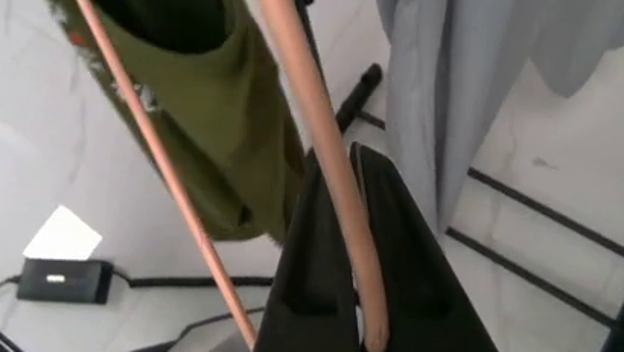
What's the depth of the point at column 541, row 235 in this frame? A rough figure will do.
105 cm

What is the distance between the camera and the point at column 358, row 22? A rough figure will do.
131 cm

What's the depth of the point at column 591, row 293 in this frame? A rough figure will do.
100 cm

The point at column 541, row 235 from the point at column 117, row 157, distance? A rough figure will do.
103 cm

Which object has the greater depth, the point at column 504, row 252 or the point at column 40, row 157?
The point at column 40, row 157

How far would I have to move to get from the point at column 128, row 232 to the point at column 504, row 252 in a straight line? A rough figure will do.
86 cm

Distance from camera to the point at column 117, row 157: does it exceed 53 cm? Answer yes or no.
Yes

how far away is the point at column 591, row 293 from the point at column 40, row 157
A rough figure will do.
135 cm

